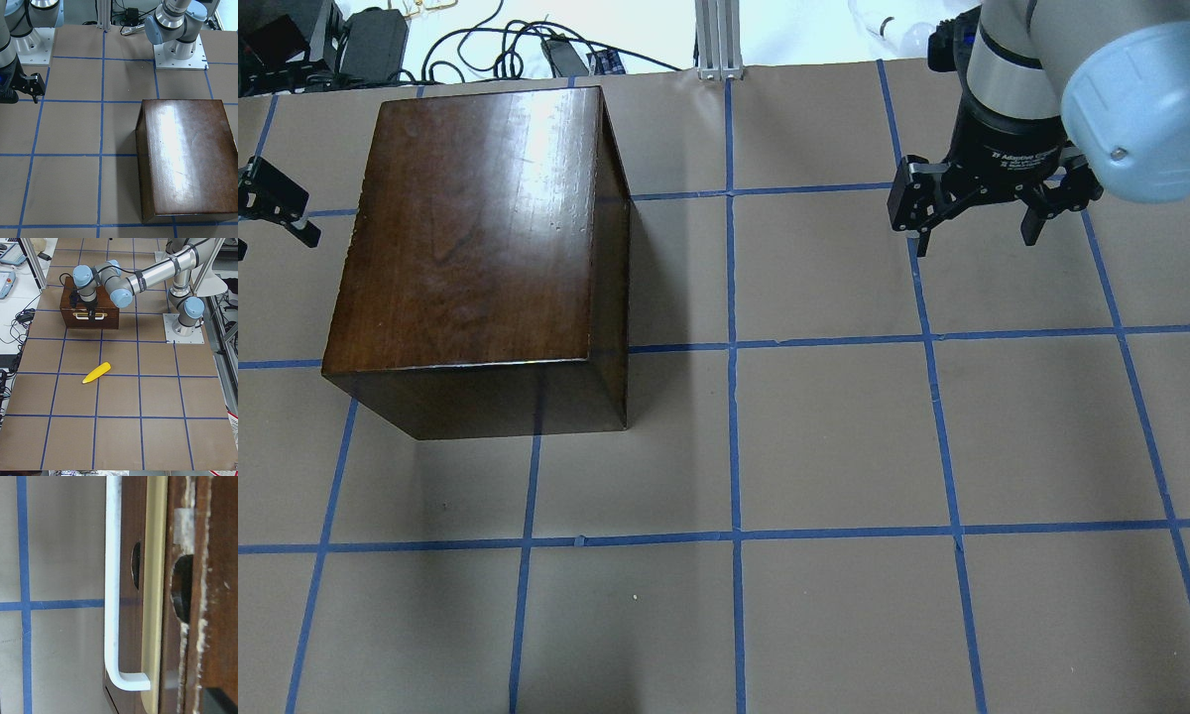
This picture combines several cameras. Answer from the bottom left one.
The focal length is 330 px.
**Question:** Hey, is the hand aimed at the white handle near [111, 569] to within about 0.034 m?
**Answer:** No.

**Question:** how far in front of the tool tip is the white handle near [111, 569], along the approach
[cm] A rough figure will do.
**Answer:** 6 cm.

